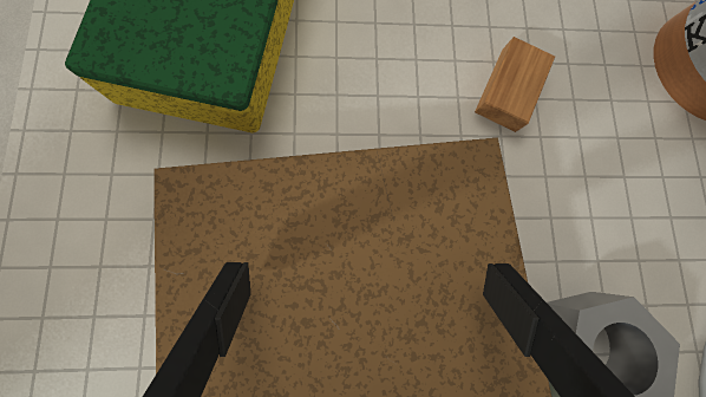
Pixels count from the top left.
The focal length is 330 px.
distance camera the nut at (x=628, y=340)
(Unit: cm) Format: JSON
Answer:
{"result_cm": 13.5}
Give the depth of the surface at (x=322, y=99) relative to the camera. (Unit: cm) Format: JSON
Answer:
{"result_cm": 15.2}
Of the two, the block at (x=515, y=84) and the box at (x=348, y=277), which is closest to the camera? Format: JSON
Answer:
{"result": "box"}
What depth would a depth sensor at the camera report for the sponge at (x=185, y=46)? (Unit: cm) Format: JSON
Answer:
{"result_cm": 11.9}
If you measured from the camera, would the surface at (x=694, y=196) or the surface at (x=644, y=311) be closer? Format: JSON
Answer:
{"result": "surface at (x=644, y=311)"}
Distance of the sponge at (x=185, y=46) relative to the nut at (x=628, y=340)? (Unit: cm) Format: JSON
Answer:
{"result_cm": 20.3}
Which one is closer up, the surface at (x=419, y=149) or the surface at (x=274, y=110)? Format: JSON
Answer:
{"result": "surface at (x=419, y=149)"}
